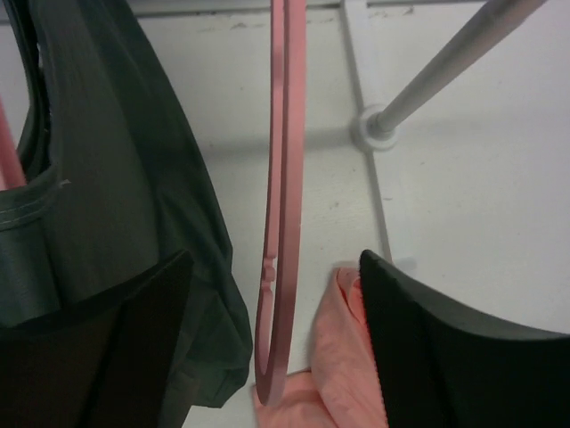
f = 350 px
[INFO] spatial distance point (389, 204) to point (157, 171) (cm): 27.6
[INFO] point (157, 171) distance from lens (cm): 38.5
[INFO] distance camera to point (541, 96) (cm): 48.2
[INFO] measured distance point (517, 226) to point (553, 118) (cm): 16.5
